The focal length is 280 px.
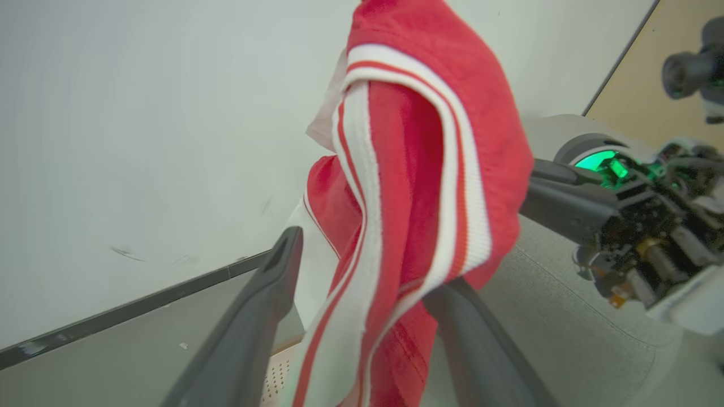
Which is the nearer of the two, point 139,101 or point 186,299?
point 139,101

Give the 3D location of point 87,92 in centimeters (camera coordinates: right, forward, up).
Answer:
(-30.9, 29.6, 11.5)

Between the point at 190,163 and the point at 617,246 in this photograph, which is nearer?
the point at 617,246

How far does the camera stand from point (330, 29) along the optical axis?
42.7cm

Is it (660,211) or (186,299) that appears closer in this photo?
(660,211)

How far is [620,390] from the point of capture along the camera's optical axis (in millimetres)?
330

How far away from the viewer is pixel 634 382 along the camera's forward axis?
1.066 ft

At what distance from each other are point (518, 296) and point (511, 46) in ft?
2.201

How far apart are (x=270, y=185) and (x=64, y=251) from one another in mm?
323

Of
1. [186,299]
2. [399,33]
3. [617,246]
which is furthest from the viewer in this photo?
[186,299]

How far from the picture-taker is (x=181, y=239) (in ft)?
1.639

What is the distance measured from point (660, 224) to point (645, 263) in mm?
17

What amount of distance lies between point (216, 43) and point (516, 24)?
72.0 cm

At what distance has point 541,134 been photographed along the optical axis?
0.715m

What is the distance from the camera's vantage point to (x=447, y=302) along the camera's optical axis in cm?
7.5

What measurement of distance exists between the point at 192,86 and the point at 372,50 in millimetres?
370

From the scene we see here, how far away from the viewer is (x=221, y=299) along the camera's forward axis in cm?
58.6

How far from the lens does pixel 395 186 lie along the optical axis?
0.276 feet

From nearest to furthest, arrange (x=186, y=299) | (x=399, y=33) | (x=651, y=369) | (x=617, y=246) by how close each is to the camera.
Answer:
(x=399, y=33) → (x=617, y=246) → (x=651, y=369) → (x=186, y=299)

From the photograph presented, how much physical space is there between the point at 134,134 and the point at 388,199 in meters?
0.415

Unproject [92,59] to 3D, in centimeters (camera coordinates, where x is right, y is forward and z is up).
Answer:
(-29.1, 28.2, 14.7)

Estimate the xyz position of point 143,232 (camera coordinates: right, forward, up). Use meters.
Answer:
(-0.357, 0.444, -0.062)

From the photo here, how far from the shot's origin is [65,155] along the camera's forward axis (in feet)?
1.041
